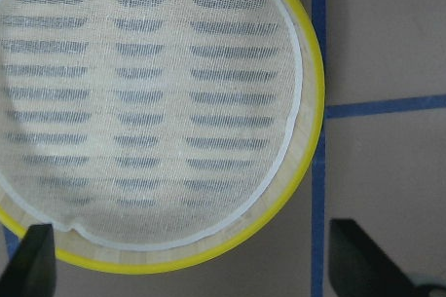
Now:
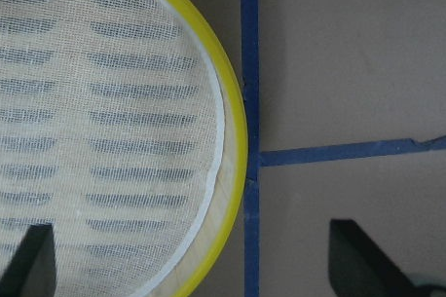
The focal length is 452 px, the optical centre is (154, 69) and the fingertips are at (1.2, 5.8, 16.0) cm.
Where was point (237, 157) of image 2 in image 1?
[316, 101]
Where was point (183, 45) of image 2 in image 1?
[268, 13]
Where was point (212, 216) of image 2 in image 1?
[293, 153]
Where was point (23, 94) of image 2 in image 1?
[139, 56]
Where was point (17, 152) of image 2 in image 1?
[133, 103]
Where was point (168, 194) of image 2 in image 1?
[253, 138]
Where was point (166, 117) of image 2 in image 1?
[252, 73]
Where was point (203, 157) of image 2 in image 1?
[282, 106]
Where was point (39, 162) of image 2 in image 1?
[150, 111]
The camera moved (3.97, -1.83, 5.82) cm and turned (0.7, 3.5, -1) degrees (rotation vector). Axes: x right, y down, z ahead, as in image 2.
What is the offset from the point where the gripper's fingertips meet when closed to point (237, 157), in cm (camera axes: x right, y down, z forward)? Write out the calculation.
Same point in image 1: (316, 101)
Lens distortion: small
Corrected for the turn = (316, 101) rotated by (-0.7, -3.5, 1) degrees = (285, 108)
Shift in y = 108 - 157 = -49 px
Pixels from centre = 108 - 69 = 39 px
Depth = (focal length * move down - pixels from centre * move ahead) / shift = (452 * (-1.83) - 39 * 5.82) / (-49) = (-827.16 - 226.98) / (-49) = -1054.14 / (-49) = 21.5 cm
Right of the camera = (x - centre x) * depth / focal length = (237 - 154) * 21.5 / 452 = 3.9 cm
Down from the camera = (y - centre y) * depth / focal length = (157 - 69) * 21.5 / 452 = 4.2 cm
From the fingertips = (right, down, depth) - fingertips = (3.9, 4.2, 21.5) - (1.2, 5.8, 16.0) = (2.7, -1.6, 5.5) cm
Between the fingers? no
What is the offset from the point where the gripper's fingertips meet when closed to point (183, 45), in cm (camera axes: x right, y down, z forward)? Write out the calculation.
Same point in image 1: (268, 13)
Lens distortion: small
Corrected for the turn = (268, 13) rotated by (-0.7, -3.5, 1) degrees = (240, 21)
Shift in x = 240 - 183 = 57 px
Pixels from centre = 240 - 154 = 86 px
Depth = (focal length * move right - pixels from centre * move ahead) / shift = (452 * 3.97 - 86 * 5.82) / 57 = (1794.44 - 500.52) / 57 = 1293.92 / 57 = 22.7 cm
Right of the camera = (x - centre x) * depth / focal length = (183 - 154) * 22.7 / 452 = 1.5 cm
Down from the camera = (y - centre y) * depth / focal length = (45 - 69) * 22.7 / 452 = -1.2 cm
From the fingertips = (right, down, depth) - fingertips = (1.5, -1.2, 22.7) - (1.2, 5.8, 16.0) = (0.3, -7.0, 6.7) cm
Between the fingers? no
